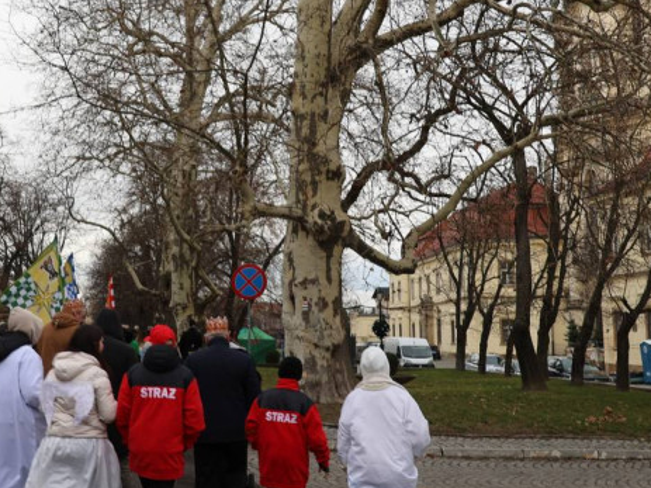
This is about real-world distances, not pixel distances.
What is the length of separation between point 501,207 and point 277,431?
19.6m

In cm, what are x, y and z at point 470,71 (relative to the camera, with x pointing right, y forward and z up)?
(233, 1590, 281)

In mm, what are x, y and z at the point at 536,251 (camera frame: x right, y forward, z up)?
(14016, 66737, -403)

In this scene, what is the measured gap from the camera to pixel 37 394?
7.75 metres

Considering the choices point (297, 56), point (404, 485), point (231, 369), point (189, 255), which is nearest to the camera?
point (404, 485)

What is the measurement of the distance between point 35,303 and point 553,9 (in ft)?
33.7

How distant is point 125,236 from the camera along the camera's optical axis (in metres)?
45.1

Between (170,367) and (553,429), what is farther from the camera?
(553,429)

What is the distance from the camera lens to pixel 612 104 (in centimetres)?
1506

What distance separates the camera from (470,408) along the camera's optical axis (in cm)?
2077

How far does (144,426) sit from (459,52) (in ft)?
36.2

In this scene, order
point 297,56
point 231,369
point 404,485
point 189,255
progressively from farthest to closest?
1. point 189,255
2. point 297,56
3. point 231,369
4. point 404,485

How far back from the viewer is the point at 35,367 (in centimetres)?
782

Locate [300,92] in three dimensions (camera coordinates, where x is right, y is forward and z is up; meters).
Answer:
(-0.51, 19.02, 2.99)

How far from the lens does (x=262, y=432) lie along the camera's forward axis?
319 inches

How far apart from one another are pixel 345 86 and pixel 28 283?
7175 mm

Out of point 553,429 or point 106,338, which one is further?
point 553,429

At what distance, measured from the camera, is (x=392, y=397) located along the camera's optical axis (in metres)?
7.09

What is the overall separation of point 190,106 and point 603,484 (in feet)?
64.9

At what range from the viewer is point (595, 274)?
117ft

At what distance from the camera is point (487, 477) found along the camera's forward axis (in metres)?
13.3

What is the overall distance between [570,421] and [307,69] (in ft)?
27.6

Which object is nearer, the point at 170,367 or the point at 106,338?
the point at 170,367
